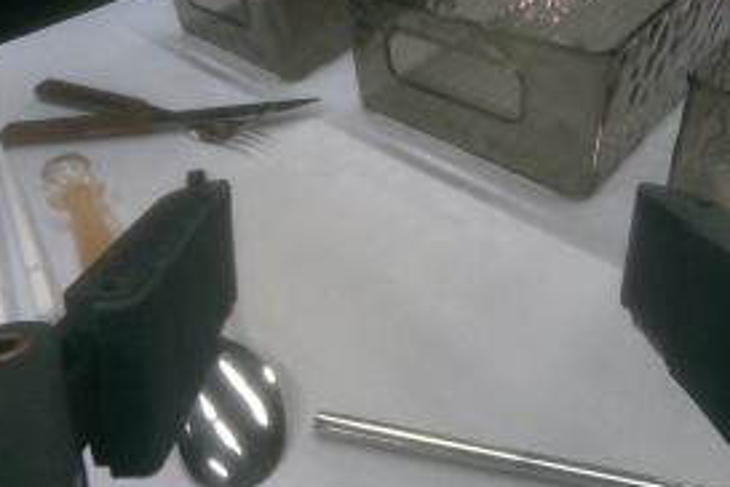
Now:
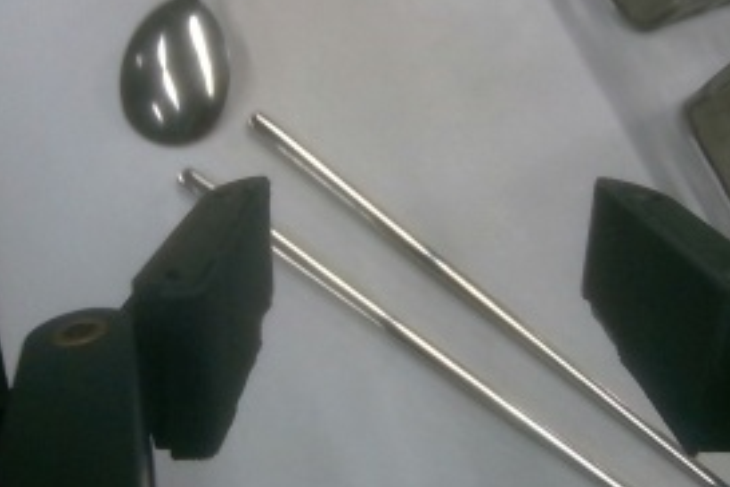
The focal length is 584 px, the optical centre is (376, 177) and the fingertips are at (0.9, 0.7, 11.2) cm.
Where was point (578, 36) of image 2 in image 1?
[542, 224]
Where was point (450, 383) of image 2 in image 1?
out of view
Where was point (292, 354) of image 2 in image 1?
out of view
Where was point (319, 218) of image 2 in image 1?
[416, 480]
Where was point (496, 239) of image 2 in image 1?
[595, 417]
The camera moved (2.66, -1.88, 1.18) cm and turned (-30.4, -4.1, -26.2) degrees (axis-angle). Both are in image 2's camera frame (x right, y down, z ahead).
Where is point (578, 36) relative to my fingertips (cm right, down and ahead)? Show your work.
Same point in image 1: (542, 224)
Lens distortion: small
Corrected for the turn = (542, 224) rotated by (30.4, 4.1, 26.2) degrees = (634, -5)
Parallax in x = 634 - 578 = 56 px
Pixels from centre = 634 - 376 = 258 px
Depth = (focal length * move right - pixels from centre * move ahead) / parallax = (584 * 2.66 - 258 * 1.18) / 56 = (1553.44 - 304.44) / 56 = 1249 / 56 = 22.3 cm
Right of the camera = (x - centre x) * depth / focal length = (578 - 376) * 22.3 / 584 = 7.7 cm
Down from the camera = (y - centre y) * depth / focal length = (36 - 177) * 22.3 / 584 = -5.4 cm
Offset = (right, down, depth) - fingertips = (7.7, -5.4, 22.3) - (0.9, 0.7, 11.2) = (6.8, -6.1, 11.1) cm
Between the fingers? no
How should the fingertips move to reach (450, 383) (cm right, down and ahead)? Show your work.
Same point in image 1: out of view, so can't triangulate
Depth ~ 18.0 cm
Right of the camera = (x - centre x) * depth / focal length = (450 - 376) * 18.0 / 584 = 2.3 cm
Down from the camera = (y - centre y) * depth / focal length = (383 - 177) * 18.0 / 584 = 6.3 cm
Offset = (right, down, depth) - fingertips = (2.3, 6.3, 18.0) - (0.9, 0.7, 11.2) = (1.4, 5.6, 6.8) cm
Between the fingers? no
